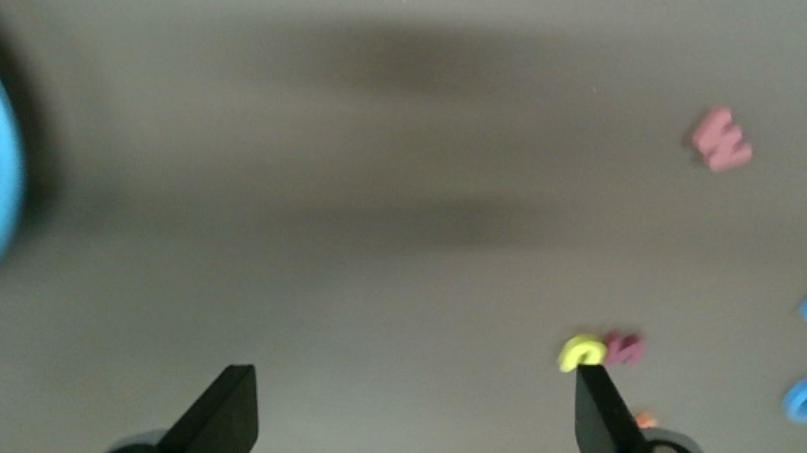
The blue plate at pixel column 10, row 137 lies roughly 210 mm from the fingertips.
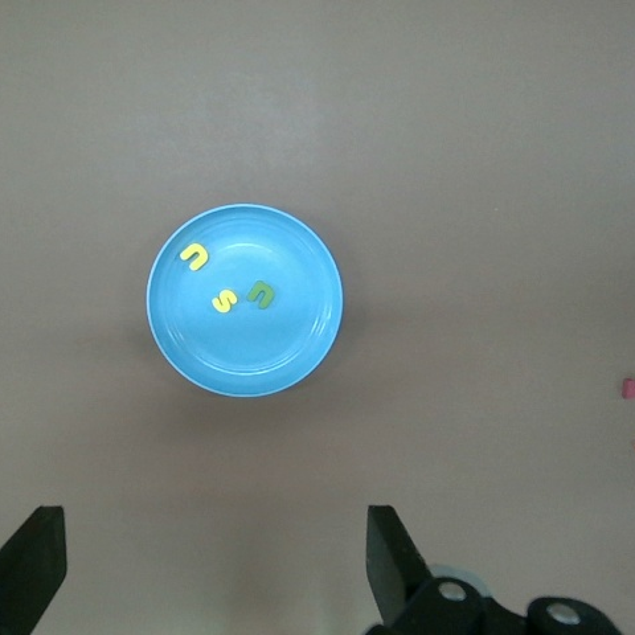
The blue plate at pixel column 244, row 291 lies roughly 381 mm from the fingertips.
